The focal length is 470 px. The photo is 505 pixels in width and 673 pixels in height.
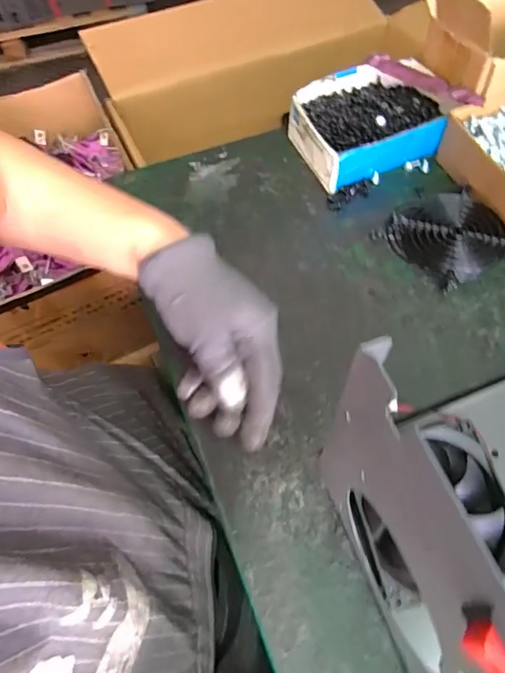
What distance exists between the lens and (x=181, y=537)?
40.4 centimetres

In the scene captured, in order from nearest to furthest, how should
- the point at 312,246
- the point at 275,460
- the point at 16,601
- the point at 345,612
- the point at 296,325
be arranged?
the point at 16,601, the point at 345,612, the point at 275,460, the point at 296,325, the point at 312,246

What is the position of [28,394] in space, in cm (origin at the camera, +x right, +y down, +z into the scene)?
(-12.8, 3.2, 27.9)

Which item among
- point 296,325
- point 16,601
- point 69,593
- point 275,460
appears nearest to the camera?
point 16,601

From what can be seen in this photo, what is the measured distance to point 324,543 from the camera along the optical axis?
1.057 ft

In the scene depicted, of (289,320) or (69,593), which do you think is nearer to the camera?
(69,593)

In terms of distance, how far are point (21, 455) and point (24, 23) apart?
206.7cm

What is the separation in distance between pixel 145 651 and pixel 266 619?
0.271ft

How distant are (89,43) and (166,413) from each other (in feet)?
2.224

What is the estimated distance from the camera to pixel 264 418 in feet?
1.028

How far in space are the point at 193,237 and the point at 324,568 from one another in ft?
0.762

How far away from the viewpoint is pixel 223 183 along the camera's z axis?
48.6 cm

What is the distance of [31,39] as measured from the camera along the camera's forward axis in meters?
1.813

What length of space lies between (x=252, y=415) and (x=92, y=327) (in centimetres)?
41.8

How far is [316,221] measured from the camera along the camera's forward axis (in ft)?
1.510

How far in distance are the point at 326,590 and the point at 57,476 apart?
0.180 m

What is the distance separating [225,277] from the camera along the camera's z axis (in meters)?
0.315

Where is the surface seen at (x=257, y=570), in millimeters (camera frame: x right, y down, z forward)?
(4, 151, 314)

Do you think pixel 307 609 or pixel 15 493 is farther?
pixel 307 609

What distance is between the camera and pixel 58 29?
1.772 meters

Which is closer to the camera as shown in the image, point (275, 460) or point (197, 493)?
point (275, 460)

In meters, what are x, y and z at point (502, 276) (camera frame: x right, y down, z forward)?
(0.226, -0.055, 0.416)

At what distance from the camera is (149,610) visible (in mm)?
318
